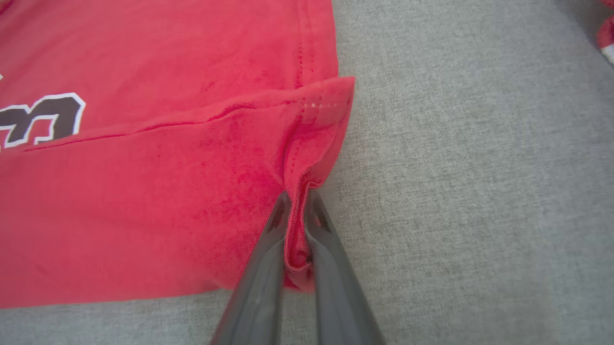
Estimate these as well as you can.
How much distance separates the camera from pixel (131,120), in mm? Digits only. 120
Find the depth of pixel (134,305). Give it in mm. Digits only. 100
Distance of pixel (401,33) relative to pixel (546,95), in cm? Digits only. 7.2
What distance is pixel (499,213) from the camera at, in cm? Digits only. 9.2
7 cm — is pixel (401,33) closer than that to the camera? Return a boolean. false
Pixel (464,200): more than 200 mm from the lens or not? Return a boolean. false
